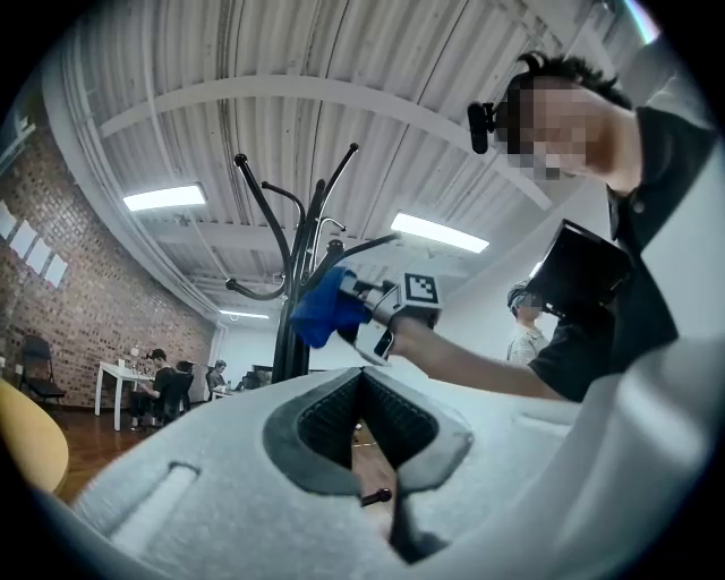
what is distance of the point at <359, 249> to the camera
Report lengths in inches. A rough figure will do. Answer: 14 inches or so.
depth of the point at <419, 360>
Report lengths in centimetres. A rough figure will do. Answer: I'd say 23 centimetres.
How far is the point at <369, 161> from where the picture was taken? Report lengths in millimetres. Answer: 1486 millimetres from the camera.
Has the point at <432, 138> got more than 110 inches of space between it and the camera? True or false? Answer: False.
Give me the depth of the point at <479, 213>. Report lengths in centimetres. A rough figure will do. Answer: Roughly 197 centimetres.
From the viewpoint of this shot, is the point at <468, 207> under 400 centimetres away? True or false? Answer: True.
